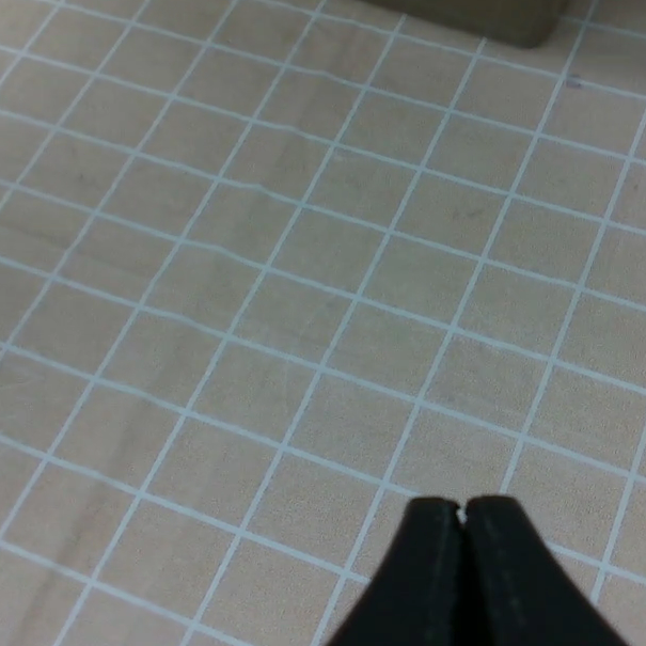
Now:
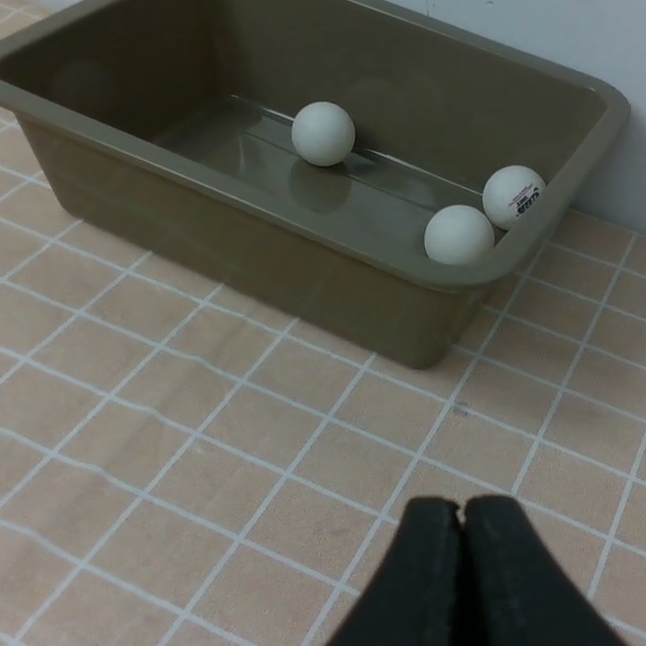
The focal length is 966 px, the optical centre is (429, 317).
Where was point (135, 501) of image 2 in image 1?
[296, 210]
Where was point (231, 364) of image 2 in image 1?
[352, 73]
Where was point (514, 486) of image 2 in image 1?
[630, 151]
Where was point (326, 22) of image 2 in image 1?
out of view
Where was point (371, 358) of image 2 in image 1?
[481, 44]
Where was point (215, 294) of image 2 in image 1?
[324, 3]
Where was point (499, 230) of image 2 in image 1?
out of view
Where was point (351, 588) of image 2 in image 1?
[493, 260]
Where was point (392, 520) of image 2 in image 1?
[521, 196]
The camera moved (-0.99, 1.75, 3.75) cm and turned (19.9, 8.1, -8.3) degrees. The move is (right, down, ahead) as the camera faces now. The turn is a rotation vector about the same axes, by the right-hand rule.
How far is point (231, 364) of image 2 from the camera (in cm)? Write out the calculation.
In image 1: (352, 73)
Lens distortion: small
Without the rotation = (352, 73) rotated by (-19.9, -8.1, 8.3) degrees = (227, 393)
Shift in y = 393 - 364 = 29 px
Pixels from centre = 393 - 317 = 76 px
Depth = (focal length * move down - pixels from centre * move ahead) / shift = (966 * 1.75 - 76 * 3.75) / 29 = (1690.5 - 285) / 29 = 1405.5 / 29 = 48.5 cm
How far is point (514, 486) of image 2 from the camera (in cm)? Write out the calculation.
In image 1: (630, 151)
Lens distortion: small
Without the rotation = (630, 151) rotated by (-19.9, -8.1, 8.3) degrees = (488, 510)
Shift in x = 488 - 514 = -26 px
Pixels from centre = 488 - 429 = 59 px
Depth = (focal length * move right - pixels from centre * move ahead) / shift = (966 * (-0.99) - 59 * 3.75) / (-26) = (-956.34 - 221.25) / (-26) = -1177.59 / (-26) = 45.3 cm
